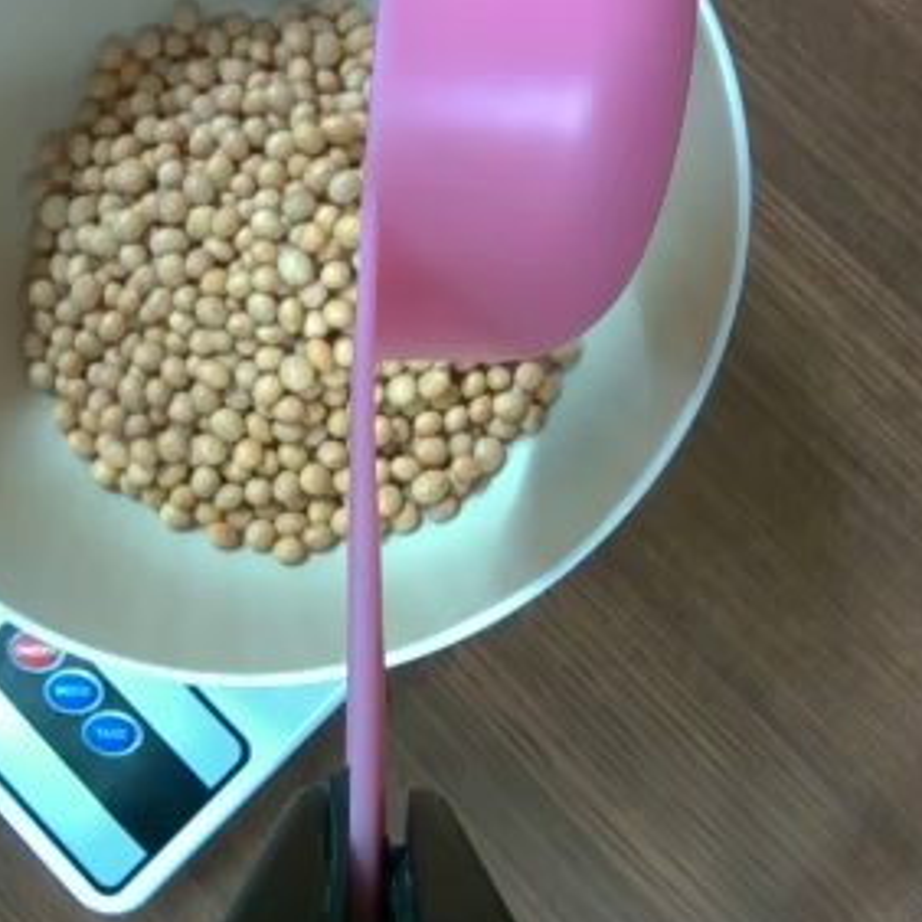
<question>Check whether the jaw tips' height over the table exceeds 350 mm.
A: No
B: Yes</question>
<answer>A: No</answer>
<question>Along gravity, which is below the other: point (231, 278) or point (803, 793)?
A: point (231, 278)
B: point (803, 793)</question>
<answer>B: point (803, 793)</answer>
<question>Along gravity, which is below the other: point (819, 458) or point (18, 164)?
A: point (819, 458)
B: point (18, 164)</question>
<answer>A: point (819, 458)</answer>
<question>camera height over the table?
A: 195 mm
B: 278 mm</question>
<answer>B: 278 mm</answer>
